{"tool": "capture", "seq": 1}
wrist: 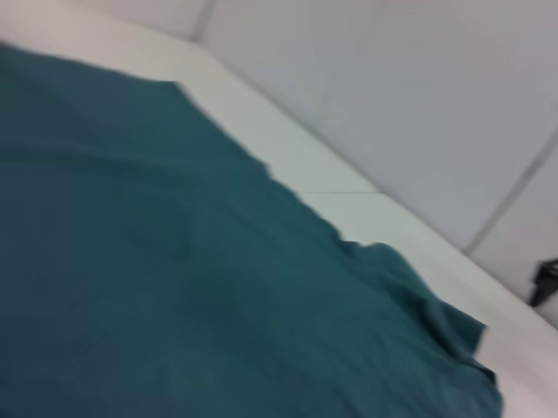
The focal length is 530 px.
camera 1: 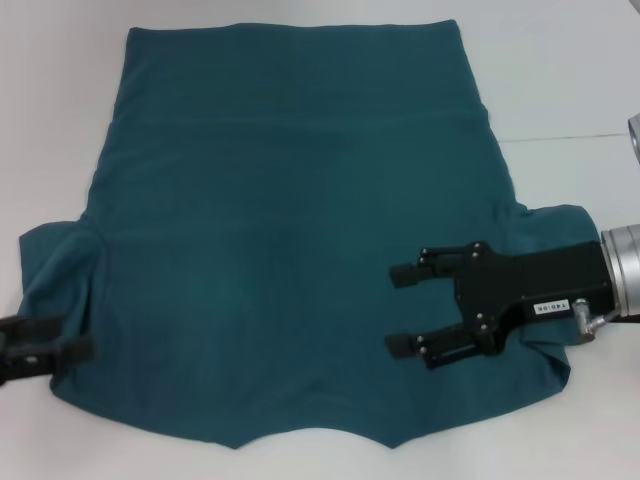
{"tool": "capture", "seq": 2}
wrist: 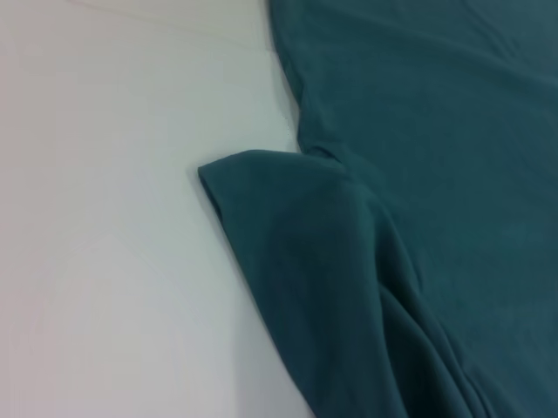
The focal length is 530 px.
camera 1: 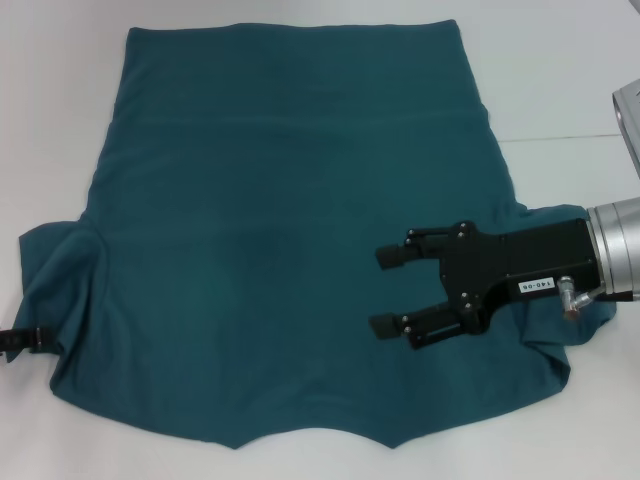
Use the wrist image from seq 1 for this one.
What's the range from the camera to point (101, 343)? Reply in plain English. I'd say 13.4 inches.
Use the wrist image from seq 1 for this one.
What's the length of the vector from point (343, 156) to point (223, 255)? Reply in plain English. Around 23.9 inches.
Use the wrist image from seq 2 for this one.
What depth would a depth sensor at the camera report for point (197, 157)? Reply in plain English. Close to 11.1 inches.
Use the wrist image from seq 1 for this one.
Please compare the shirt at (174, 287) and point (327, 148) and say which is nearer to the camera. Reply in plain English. The shirt at (174, 287) is in front.
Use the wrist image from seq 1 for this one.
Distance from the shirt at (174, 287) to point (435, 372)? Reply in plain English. Somewhere around 10.8 inches.
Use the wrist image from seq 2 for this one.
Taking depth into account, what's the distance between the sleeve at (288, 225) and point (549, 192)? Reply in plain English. Looks like 9.2 inches.
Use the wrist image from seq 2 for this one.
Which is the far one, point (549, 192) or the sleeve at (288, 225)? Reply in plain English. It's point (549, 192).
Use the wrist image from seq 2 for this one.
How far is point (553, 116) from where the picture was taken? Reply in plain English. Estimated at 18.9 inches.
